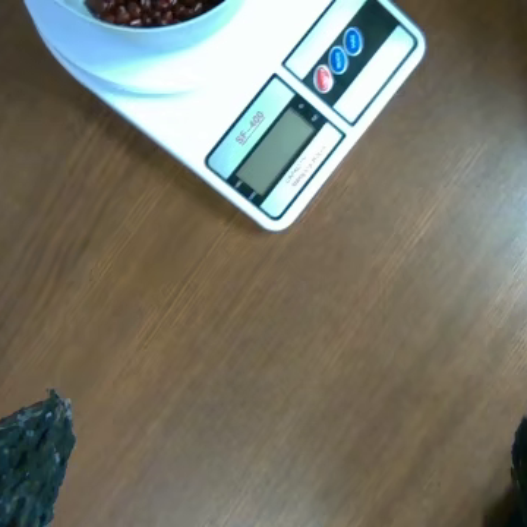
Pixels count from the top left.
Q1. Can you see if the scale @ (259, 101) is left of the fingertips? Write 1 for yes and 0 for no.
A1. 1

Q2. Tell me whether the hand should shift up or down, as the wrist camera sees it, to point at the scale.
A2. up

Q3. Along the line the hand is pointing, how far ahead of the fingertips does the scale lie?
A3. 21.9 cm

